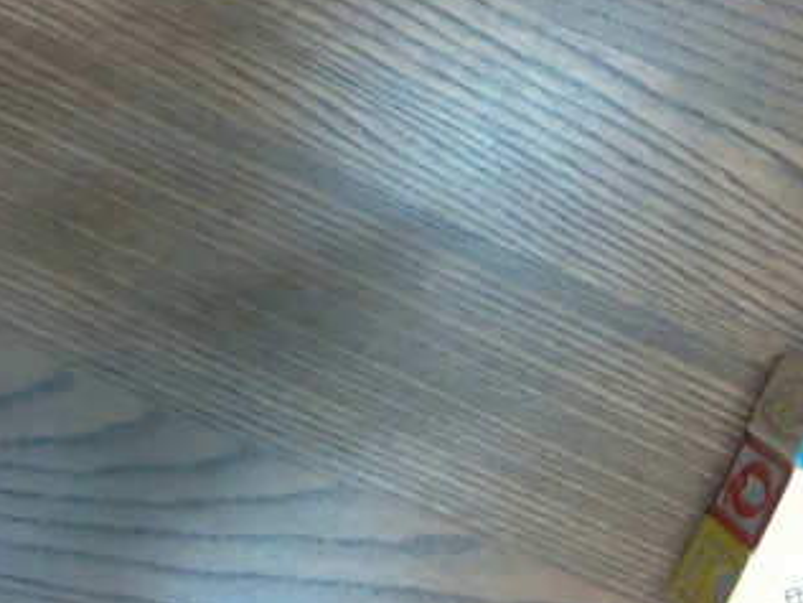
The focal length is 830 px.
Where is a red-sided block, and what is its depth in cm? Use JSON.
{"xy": [758, 479], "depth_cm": 26.4}
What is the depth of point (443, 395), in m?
0.268
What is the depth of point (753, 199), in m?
0.277
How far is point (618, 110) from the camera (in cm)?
26.9
